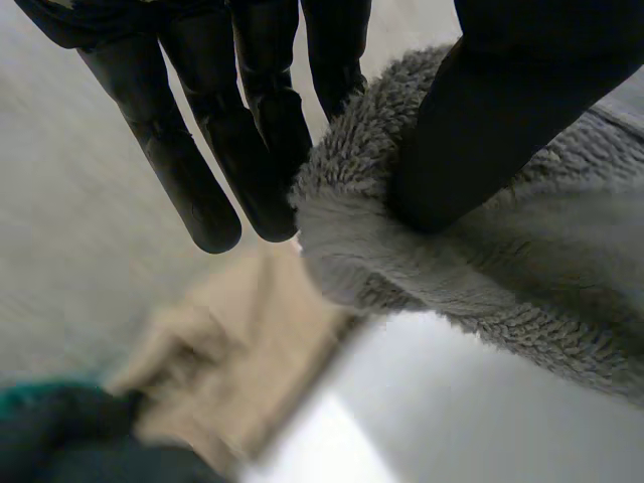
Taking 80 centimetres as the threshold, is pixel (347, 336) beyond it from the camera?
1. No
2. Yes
1
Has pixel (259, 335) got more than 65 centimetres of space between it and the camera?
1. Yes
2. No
2
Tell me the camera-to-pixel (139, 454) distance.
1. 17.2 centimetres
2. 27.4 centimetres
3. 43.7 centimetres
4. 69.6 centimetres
2
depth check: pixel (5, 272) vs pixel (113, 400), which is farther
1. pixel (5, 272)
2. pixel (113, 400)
1
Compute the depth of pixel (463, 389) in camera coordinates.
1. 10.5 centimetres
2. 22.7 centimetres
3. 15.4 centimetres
2
